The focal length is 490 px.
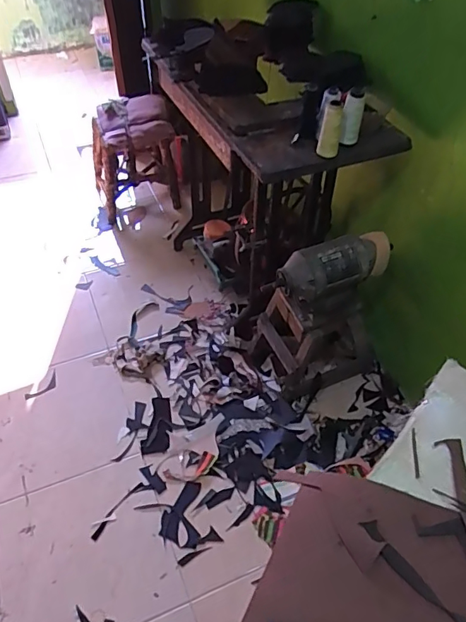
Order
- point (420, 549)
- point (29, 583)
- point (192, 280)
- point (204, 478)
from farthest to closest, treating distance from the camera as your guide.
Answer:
point (192, 280) → point (204, 478) → point (29, 583) → point (420, 549)

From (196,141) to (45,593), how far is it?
169.3 cm

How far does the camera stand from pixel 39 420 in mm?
1475

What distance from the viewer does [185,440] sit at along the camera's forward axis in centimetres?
141.5

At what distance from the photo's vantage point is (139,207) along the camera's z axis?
2.374 meters

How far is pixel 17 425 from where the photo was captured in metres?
1.461

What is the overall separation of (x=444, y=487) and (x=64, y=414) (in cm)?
120.5

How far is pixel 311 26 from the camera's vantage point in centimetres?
147.4

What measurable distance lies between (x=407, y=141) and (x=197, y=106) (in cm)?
55.5

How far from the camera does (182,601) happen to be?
3.726ft

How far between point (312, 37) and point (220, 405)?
3.780 feet

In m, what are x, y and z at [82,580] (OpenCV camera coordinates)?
(-0.357, 0.639, 1.161)

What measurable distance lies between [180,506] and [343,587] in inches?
34.65

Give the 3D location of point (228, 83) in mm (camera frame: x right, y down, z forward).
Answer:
(-11, -601, 1291)

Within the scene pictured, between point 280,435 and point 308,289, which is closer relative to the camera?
point 308,289

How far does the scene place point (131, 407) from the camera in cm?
149.9

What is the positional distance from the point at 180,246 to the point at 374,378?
0.957 m

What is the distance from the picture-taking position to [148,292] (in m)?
1.864

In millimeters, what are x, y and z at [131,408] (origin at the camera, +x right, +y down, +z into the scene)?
(-312, 298, 1494)

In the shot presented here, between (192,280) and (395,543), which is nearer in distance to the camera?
(395,543)

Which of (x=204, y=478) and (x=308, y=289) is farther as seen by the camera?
(x=204, y=478)

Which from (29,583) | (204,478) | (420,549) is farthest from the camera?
(204,478)

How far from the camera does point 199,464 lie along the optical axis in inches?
53.67
